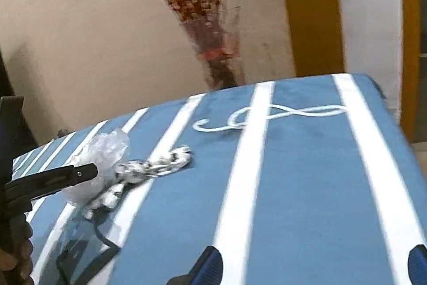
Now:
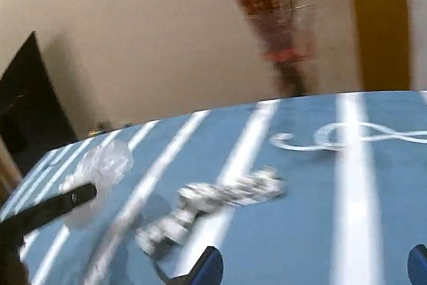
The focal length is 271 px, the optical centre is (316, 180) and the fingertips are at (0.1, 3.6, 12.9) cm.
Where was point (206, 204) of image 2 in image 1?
[133, 177]
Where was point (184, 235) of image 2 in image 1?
[115, 203]
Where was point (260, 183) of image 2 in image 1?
[175, 157]
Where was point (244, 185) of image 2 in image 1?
[163, 160]
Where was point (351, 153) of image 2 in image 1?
[250, 129]
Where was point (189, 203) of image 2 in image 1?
[122, 177]
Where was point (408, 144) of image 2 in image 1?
[304, 118]
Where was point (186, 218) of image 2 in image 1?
[118, 189]
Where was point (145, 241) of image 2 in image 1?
[89, 210]
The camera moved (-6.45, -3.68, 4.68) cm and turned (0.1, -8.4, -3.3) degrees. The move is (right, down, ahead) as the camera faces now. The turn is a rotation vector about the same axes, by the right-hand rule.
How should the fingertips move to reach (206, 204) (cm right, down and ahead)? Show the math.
In image 1: (133, 177)
Lens distortion: too large to triangulate
Estimated depth ≈ 24.2 cm
Right of the camera ≈ -10.5 cm
Down from the camera ≈ 2.3 cm
From the fingertips = (right, down, depth) - fingertips = (-10.5, 2.3, 24.2) - (0.1, 3.6, 12.9) = (-10.6, -1.3, 11.3) cm
Would closing now pinch that exact spot? no
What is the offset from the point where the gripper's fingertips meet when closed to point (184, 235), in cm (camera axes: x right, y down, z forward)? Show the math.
In image 1: (115, 203)
Lens distortion: too large to triangulate
Estimated depth ≈ 22.8 cm
Right of the camera ≈ -12.3 cm
Down from the camera ≈ 5.2 cm
From the fingertips = (right, down, depth) - fingertips = (-12.3, 5.2, 22.8) - (0.1, 3.6, 12.9) = (-12.4, 1.6, 9.9) cm
Would closing now pinch that exact spot? no
